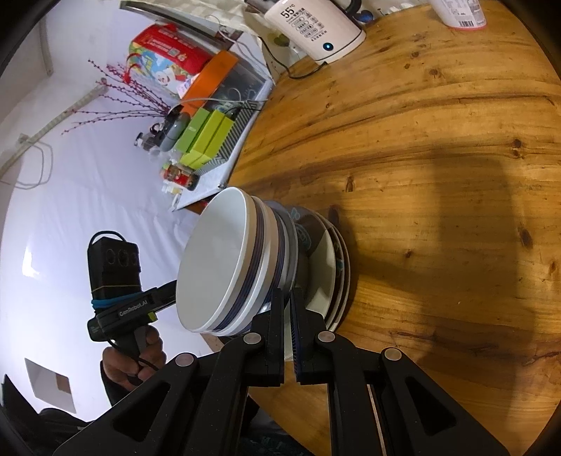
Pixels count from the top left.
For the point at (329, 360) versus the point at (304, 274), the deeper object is the point at (304, 274).
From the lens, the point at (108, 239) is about 193 mm away.
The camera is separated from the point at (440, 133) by 134 mm.
